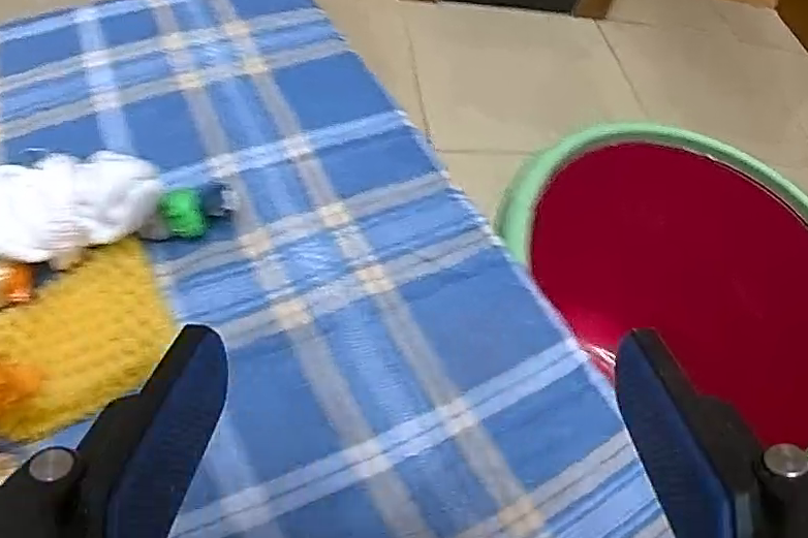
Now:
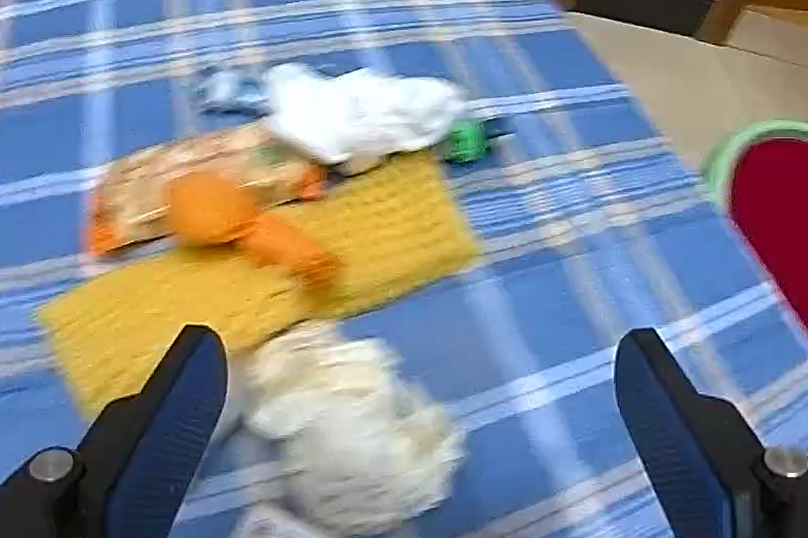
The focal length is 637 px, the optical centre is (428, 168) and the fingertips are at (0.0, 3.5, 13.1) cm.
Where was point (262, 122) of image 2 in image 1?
out of view
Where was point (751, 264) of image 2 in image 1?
[550, 317]
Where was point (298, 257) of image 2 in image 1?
out of view
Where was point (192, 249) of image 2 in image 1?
out of view
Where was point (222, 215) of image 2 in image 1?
out of view
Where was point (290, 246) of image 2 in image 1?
out of view
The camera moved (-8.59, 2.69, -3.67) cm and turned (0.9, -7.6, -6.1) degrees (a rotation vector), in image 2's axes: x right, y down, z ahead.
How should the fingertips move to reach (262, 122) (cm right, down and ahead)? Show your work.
Same point in image 1: out of view, so can't triangulate
Estimated depth ≈ 27.3 cm
Right of the camera ≈ -7.3 cm
Down from the camera ≈ -2.0 cm
Offset = (right, down, depth) − fingertips = (-7.3, -2.0, 27.3) − (0.0, 3.5, 13.1) = (-7.3, -5.5, 14.2) cm
Would the fingertips close on that exact spot? no
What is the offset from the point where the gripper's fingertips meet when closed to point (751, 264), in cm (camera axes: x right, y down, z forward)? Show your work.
Same point in image 1: (550, 317)
Lens distortion: too large to triangulate
Estimated depth ≈ 29.1 cm
Right of the camera ≈ 16.4 cm
Down from the camera ≈ 4.9 cm
Offset = (right, down, depth) − fingertips = (16.4, 4.9, 29.1) − (0.0, 3.5, 13.1) = (16.4, 1.4, 16.0) cm
Would the fingertips close on that exact spot? no
